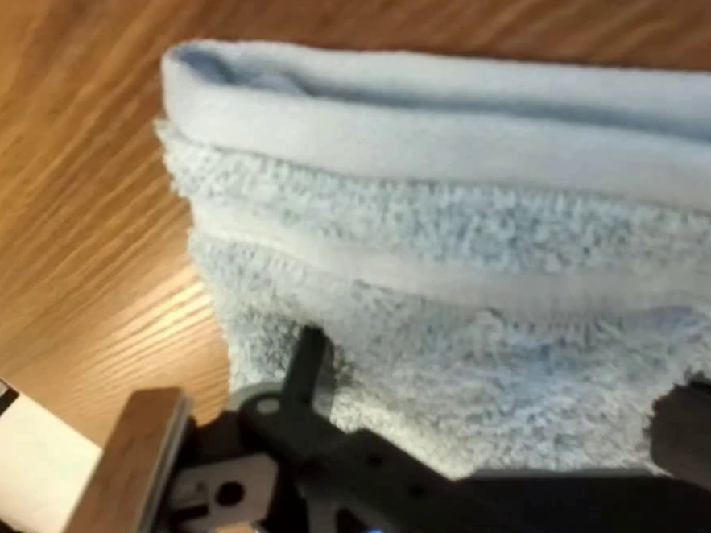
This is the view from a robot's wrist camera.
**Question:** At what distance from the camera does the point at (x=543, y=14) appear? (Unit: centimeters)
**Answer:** Estimated at 9.3 centimeters.

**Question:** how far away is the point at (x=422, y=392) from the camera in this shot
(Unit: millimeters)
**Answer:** Around 140 millimeters.

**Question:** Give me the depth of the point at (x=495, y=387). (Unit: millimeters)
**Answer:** It's roughly 133 millimeters from the lens.

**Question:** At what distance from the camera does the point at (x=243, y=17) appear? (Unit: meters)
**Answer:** Estimated at 0.113 meters.

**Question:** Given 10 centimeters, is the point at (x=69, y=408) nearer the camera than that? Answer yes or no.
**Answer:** No.

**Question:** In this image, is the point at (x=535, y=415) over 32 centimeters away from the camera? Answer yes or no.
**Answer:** No.

